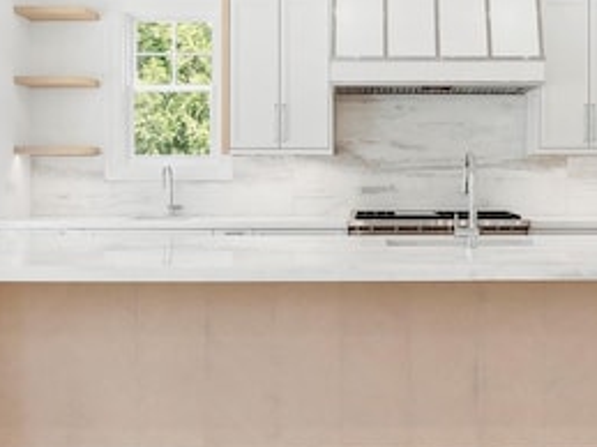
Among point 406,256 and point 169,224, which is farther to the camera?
point 169,224

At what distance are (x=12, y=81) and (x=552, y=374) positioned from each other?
13.2ft

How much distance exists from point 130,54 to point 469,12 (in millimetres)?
2276

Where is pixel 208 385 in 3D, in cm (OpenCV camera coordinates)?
(-30, 56, 296)

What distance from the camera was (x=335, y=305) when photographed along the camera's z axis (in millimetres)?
2898

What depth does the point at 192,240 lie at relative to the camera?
3194mm

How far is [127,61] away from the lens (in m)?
5.63

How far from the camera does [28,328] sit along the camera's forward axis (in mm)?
3015

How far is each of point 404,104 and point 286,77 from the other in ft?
2.66

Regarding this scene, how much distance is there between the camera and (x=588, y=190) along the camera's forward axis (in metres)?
5.28

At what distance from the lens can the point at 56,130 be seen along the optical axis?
5.68 m

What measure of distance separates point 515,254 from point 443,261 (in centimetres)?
31

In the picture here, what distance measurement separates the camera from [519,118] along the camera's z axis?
207 inches

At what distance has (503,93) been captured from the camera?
517 centimetres

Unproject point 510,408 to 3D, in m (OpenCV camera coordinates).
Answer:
(0.74, 0.64, 2.85)

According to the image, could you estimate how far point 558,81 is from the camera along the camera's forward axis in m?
4.88

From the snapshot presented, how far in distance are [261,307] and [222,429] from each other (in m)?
0.45

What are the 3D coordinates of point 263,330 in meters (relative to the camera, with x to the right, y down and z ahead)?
(-0.11, 0.37, 2.93)

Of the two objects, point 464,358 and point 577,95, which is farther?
point 577,95

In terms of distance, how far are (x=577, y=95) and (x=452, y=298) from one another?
255cm

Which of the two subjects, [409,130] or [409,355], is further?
[409,130]
